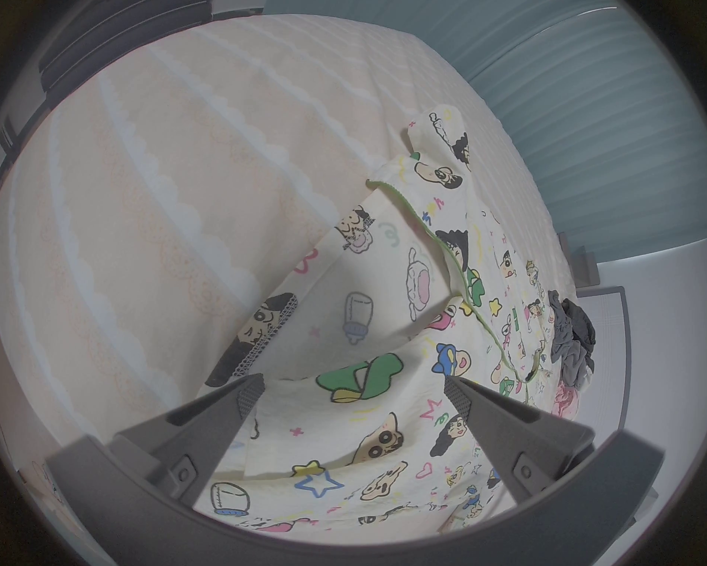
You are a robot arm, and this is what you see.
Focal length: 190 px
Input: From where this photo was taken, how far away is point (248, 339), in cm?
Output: 9.9 centimetres.
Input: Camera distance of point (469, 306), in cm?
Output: 17.1 centimetres.
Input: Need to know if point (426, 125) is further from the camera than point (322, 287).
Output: Yes.
